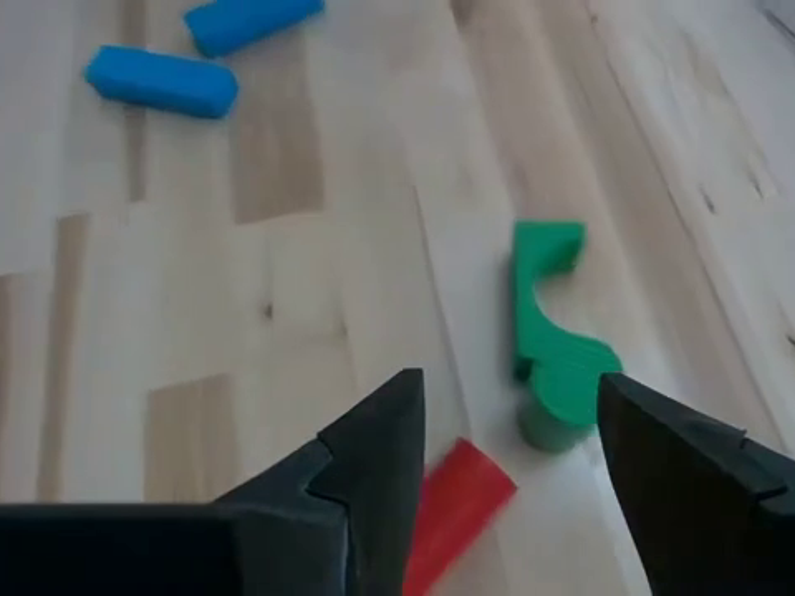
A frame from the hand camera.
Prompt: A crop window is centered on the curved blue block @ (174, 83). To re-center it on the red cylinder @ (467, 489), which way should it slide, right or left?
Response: right

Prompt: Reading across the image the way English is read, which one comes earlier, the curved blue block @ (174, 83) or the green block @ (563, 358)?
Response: the curved blue block

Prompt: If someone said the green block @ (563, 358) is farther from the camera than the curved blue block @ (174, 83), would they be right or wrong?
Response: wrong

